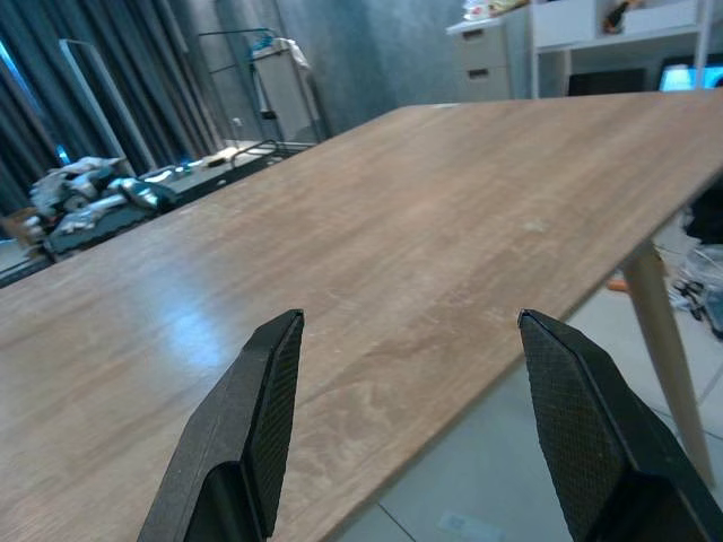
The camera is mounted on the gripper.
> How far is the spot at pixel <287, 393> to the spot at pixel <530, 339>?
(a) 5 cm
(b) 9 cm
(a) 5 cm
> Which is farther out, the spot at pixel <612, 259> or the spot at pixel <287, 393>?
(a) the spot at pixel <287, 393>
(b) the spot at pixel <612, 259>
(b) the spot at pixel <612, 259>
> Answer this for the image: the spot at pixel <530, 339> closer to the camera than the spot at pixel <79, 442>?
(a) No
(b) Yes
(b) Yes
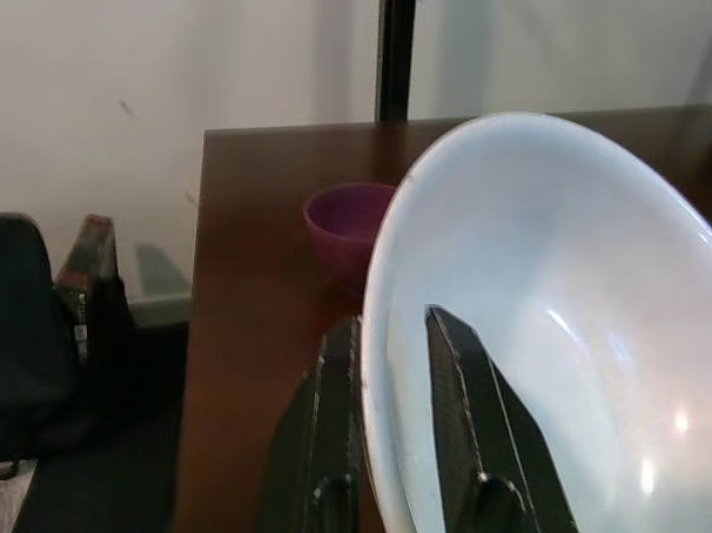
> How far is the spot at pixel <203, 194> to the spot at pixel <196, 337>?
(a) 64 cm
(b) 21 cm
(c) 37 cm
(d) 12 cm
(b) 21 cm
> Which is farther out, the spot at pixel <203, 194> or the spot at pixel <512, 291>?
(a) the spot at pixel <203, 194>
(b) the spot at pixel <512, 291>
(a) the spot at pixel <203, 194>
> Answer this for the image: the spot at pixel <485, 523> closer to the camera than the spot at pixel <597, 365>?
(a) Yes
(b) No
(a) Yes
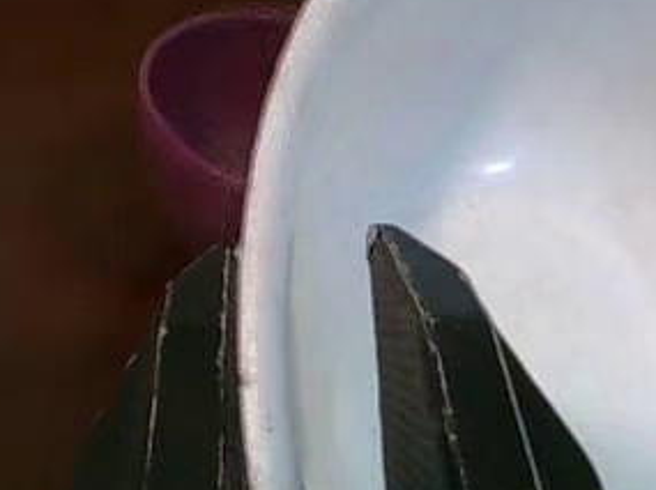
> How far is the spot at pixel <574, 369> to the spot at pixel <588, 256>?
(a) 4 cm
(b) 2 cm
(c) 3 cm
(b) 2 cm
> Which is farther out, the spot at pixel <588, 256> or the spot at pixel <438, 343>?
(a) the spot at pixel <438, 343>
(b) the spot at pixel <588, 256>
(b) the spot at pixel <588, 256>
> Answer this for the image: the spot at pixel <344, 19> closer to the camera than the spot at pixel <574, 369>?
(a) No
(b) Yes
(b) Yes
